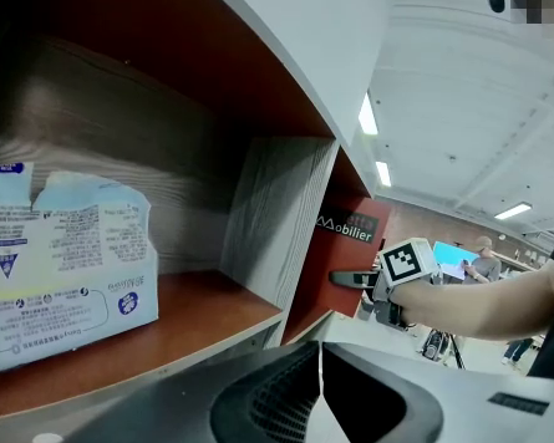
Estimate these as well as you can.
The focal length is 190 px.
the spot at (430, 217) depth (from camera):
354.0 centimeters
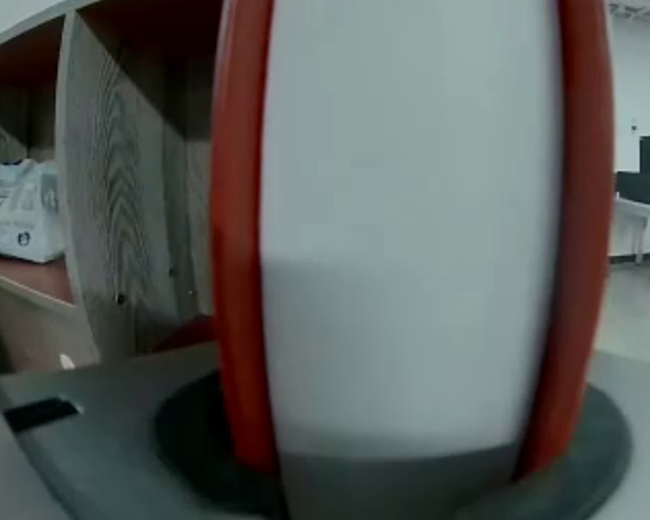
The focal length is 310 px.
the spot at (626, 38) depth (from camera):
161.1 centimeters
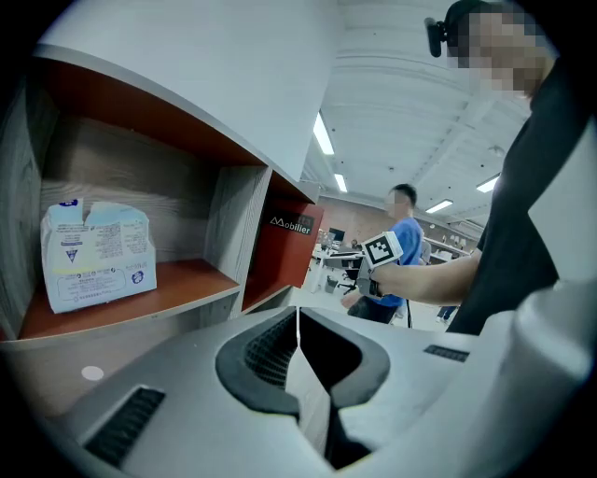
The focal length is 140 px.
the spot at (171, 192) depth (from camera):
18.9 centimeters
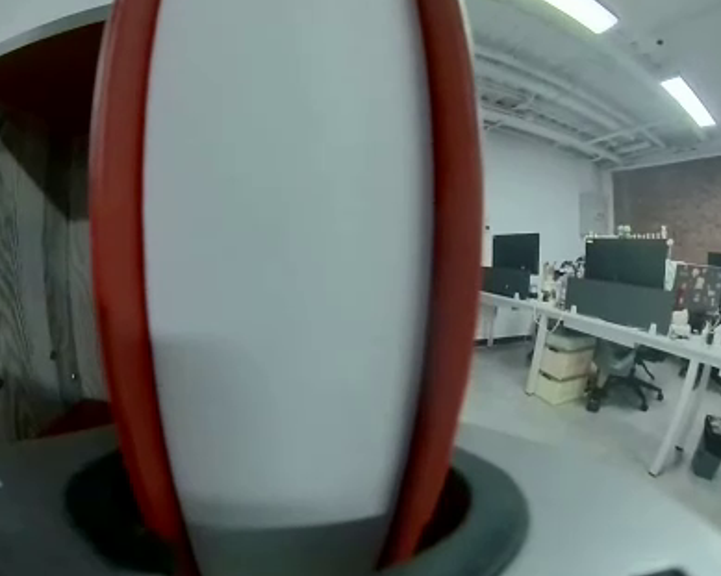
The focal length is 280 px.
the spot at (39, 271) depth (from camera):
13.6 centimeters
